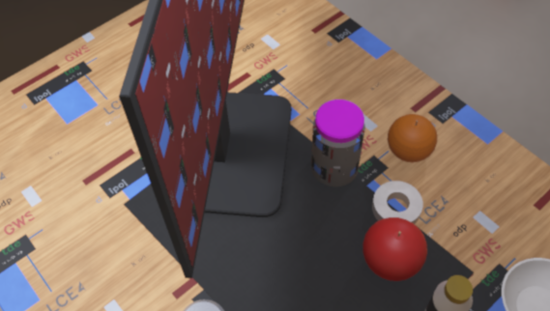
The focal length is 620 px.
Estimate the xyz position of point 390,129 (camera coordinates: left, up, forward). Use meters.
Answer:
(-0.171, 0.038, 0.918)

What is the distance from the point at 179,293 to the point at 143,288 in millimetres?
50

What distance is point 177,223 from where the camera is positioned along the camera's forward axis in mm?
603

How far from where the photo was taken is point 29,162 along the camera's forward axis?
957 mm

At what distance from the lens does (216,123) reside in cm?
77.2

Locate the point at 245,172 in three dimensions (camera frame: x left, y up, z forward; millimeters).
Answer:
(45, -25, 925)

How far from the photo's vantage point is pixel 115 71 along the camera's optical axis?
1.055 meters

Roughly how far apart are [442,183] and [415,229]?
5.73 inches

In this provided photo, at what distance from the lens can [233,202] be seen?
89.7cm

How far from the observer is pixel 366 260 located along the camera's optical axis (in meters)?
0.814

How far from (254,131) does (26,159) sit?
0.357 meters

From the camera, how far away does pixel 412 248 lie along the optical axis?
2.577ft

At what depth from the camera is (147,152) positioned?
0.483 metres

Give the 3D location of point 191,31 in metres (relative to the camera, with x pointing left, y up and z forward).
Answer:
(0.081, 0.120, 0.597)

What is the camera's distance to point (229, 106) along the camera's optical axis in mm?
993
